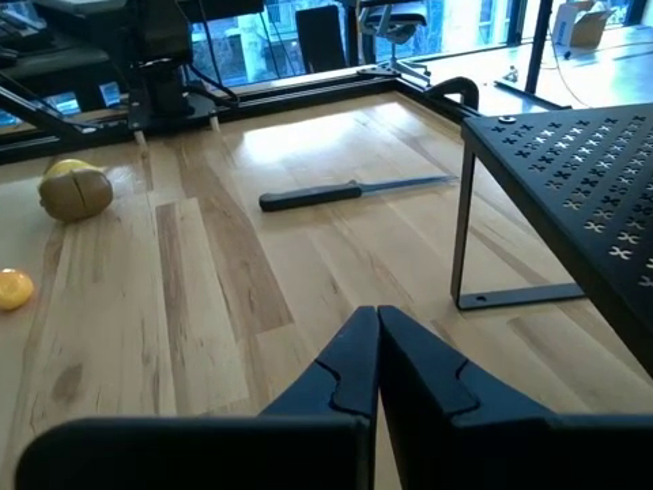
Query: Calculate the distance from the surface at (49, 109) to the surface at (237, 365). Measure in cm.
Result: 54.3 centimeters.
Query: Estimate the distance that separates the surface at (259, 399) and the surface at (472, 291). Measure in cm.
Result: 17.6 centimeters.
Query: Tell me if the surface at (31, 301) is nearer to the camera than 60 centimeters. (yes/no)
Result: Yes.
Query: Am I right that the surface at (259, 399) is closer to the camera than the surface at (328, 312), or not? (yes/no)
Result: Yes.
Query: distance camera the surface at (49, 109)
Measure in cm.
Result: 62.8 centimeters.
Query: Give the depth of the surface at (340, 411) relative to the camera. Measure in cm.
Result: 5.8 centimeters.
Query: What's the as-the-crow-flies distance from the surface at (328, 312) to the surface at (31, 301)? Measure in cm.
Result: 24.4 centimeters.
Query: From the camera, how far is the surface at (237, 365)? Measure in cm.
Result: 29.4 centimeters.
